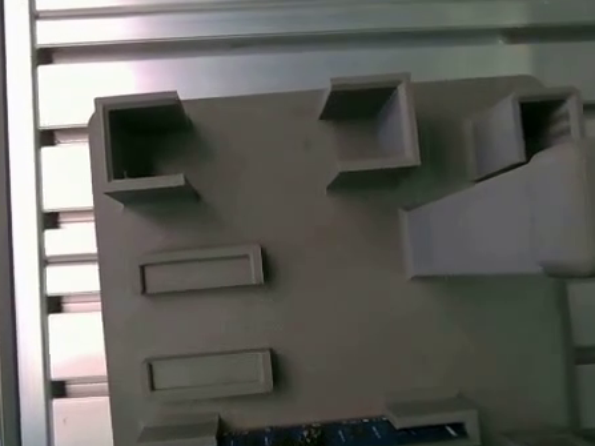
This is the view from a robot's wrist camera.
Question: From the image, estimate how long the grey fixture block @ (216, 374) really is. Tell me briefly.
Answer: The span of the grey fixture block @ (216, 374) along its longest direction is 2.2 in.

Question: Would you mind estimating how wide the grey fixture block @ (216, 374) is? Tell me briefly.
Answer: To grasp the grey fixture block @ (216, 374), the gripper must open about 0.8 in.

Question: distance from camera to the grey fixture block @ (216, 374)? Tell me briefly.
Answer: The estimated depth of the grey fixture block @ (216, 374) from the camera is 9.2 in.

